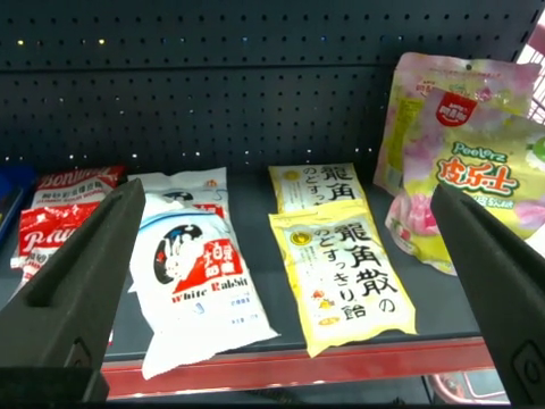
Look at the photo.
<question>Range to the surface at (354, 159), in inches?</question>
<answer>roughly 20.2in</answer>
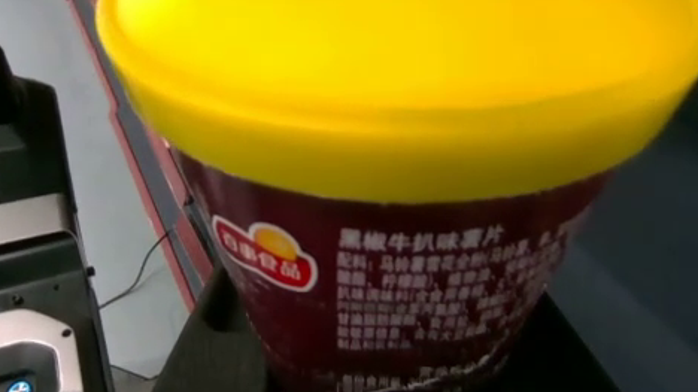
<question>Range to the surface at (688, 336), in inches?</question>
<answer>roughly 9.5in</answer>
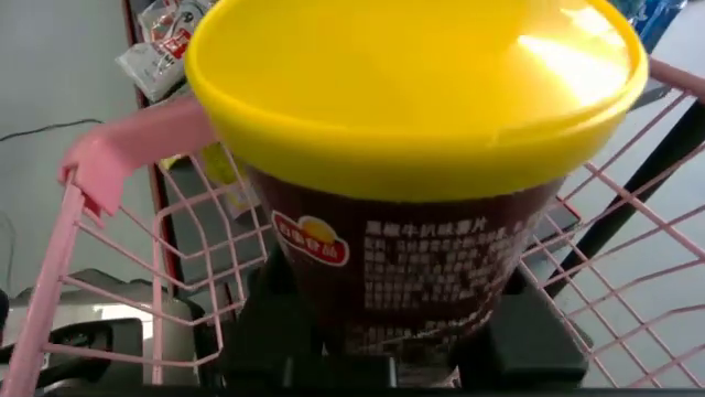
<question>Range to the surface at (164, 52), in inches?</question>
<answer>roughly 20.9in</answer>
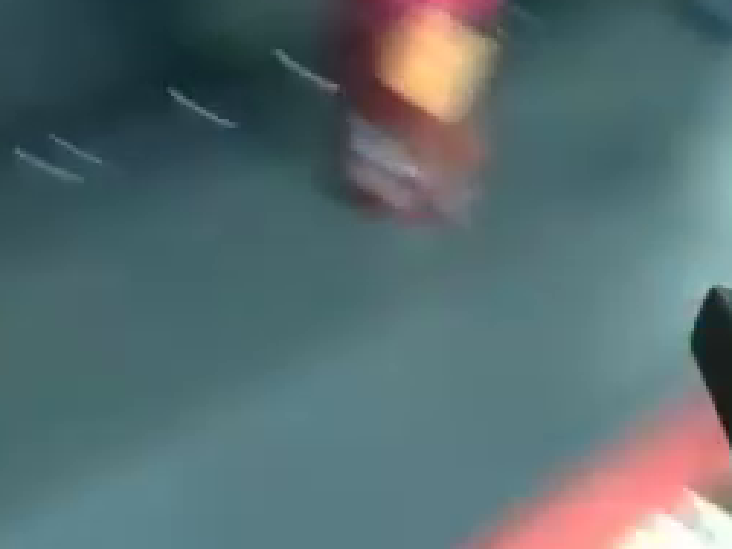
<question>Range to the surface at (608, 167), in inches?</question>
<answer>roughly 20.5in</answer>
